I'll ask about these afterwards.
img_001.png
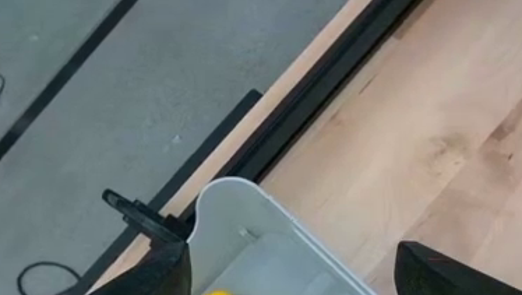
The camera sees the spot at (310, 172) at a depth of 31 centimeters.
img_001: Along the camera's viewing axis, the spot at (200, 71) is 149 centimeters out.
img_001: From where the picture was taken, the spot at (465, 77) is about 30 centimeters away.
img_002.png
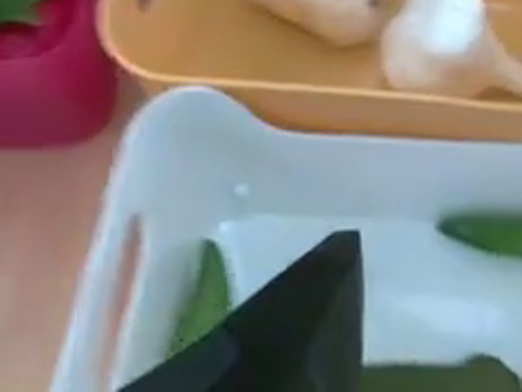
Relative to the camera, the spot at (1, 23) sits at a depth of 30 centimeters.
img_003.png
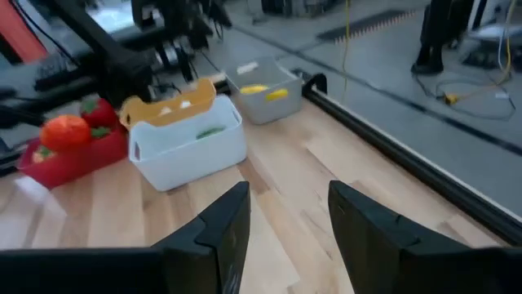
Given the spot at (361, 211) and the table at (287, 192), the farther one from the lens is the table at (287, 192).
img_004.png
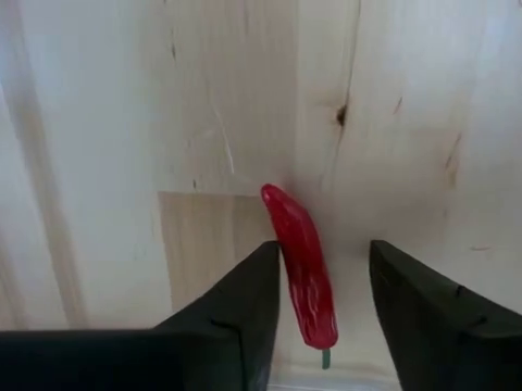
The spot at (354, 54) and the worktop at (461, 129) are 4 centimeters apart.
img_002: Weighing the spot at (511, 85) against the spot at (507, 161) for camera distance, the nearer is the spot at (507, 161).
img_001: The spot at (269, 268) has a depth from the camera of 28 centimeters.
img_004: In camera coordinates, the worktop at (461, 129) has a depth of 9 centimeters.
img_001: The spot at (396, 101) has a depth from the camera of 31 centimeters.
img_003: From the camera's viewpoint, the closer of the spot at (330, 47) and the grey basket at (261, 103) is the grey basket at (261, 103).
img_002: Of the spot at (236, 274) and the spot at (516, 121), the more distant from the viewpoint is the spot at (236, 274).
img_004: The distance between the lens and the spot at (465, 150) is 9 centimeters.
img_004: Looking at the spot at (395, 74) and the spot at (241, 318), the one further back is the spot at (395, 74).
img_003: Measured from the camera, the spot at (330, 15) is 449 centimeters away.
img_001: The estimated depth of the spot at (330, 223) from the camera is 29 centimeters.
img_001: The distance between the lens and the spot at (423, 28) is 32 centimeters.
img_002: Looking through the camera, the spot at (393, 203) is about 29 centimeters away.
